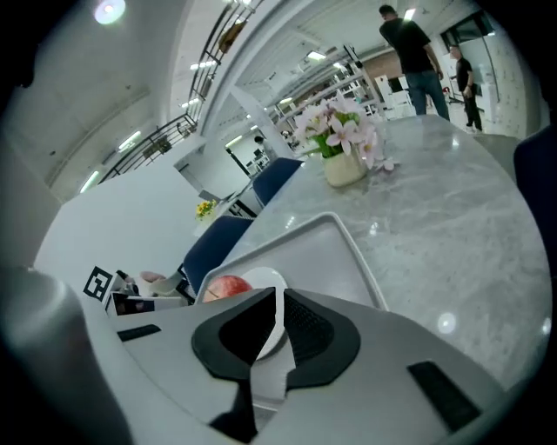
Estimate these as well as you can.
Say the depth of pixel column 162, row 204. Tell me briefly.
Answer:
Maybe 185.9 centimeters.
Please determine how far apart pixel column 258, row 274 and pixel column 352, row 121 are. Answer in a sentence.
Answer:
It comes to 33.6 centimeters.
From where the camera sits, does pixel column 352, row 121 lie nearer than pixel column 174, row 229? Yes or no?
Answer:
Yes.
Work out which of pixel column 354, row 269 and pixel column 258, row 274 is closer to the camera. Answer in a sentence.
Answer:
I'd say pixel column 354, row 269.
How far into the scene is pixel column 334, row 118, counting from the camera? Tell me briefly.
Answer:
19.8 centimeters.
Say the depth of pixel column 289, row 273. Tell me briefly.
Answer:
Roughly 20.8 centimeters.
